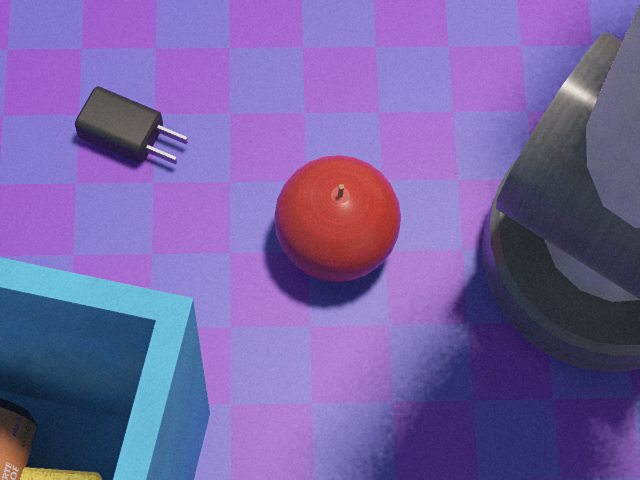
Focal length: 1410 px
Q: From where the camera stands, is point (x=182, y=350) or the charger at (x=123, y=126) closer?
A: Point (x=182, y=350).
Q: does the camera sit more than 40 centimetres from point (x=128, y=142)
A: Yes.
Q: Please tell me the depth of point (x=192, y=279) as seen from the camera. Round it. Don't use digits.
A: Seventy-two centimetres.
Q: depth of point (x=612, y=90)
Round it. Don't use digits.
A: Fifty-five centimetres.
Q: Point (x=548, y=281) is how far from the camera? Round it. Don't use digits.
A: Sixty-nine centimetres.
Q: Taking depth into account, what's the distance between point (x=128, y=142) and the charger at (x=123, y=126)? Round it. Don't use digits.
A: One centimetre.
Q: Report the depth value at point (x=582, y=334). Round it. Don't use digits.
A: Sixty-eight centimetres.
